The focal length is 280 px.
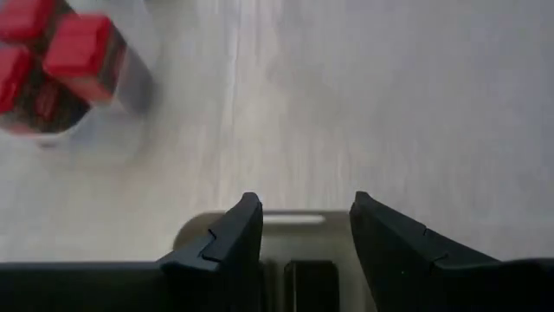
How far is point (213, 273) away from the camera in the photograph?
5.3 cm

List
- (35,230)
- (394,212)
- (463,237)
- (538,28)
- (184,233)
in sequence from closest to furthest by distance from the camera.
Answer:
(394,212) < (184,233) < (463,237) < (35,230) < (538,28)

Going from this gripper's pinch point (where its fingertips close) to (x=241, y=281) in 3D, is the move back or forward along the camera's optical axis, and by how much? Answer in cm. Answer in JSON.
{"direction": "back", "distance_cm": 3.8}

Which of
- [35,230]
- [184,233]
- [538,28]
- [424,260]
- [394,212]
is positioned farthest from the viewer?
[538,28]

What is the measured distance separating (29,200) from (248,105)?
244mm

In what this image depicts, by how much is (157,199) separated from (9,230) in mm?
150

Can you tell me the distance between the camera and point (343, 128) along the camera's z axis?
0.281 metres

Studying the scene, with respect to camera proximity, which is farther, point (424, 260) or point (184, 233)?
point (184, 233)

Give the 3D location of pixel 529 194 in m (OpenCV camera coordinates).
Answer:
(0.219, 0.031, 0.243)

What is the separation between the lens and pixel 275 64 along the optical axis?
1.038 ft

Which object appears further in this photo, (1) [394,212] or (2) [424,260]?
(1) [394,212]

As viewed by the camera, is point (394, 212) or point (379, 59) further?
point (379, 59)

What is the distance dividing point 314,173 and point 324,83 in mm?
102

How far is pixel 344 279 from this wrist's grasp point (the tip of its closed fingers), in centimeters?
15.1

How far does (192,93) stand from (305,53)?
135 mm

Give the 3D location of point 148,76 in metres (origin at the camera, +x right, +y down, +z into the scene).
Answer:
(-0.151, -0.095, 0.322)

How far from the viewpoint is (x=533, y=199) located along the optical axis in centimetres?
24.1

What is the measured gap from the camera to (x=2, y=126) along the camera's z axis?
0.786 feet

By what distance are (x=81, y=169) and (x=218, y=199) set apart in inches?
6.05

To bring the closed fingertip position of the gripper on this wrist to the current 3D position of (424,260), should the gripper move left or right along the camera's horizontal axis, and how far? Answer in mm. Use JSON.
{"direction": "right", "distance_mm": 21}

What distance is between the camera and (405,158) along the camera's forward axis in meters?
0.264

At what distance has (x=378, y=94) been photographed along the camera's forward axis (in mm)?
292

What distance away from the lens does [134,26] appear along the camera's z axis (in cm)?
35.7

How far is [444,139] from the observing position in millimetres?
268

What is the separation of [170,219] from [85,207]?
0.092 meters

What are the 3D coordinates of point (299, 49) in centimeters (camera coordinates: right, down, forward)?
(2.3, -12.5, 32.1)

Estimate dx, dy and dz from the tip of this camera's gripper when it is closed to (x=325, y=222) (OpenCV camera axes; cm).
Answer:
(3.1, 3.7, 13.9)
